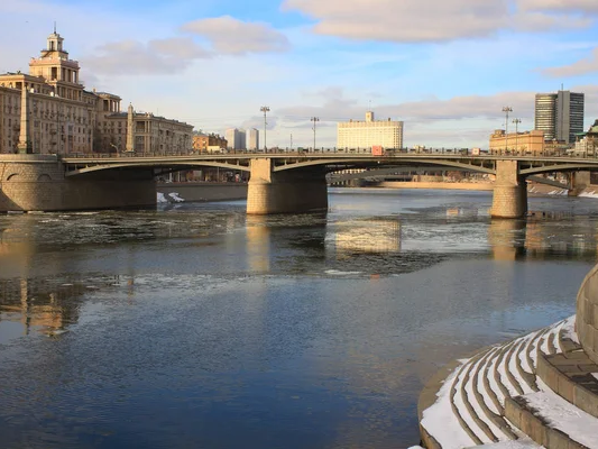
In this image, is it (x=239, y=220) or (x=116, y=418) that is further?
(x=239, y=220)

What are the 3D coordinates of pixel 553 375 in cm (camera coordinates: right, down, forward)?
(432, 256, 1367)

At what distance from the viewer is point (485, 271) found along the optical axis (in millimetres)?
36278

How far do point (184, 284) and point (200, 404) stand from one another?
1610 centimetres

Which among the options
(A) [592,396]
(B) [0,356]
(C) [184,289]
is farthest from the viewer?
(C) [184,289]

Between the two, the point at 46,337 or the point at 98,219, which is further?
the point at 98,219

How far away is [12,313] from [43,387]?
8884mm

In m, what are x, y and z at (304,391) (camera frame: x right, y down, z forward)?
(0.12, 3.50, 16.82)

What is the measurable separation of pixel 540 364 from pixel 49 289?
2096 cm

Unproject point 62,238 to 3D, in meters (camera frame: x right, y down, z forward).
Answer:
(-15.45, 0.92, 51.99)

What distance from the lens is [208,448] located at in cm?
1368

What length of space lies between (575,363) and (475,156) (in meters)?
62.3

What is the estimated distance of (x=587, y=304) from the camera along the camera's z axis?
14.7 metres

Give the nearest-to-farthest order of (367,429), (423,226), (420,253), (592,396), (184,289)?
(592,396), (367,429), (184,289), (420,253), (423,226)

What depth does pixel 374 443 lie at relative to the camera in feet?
45.4

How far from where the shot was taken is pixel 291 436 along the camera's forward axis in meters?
14.3

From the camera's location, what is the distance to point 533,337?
18.2m

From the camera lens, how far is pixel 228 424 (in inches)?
584

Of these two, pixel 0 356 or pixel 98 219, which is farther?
pixel 98 219

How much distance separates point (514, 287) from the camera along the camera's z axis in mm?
30869

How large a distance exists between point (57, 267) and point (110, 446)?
80.5 feet

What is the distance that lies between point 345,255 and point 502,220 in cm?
3360

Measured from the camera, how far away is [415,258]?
41393mm
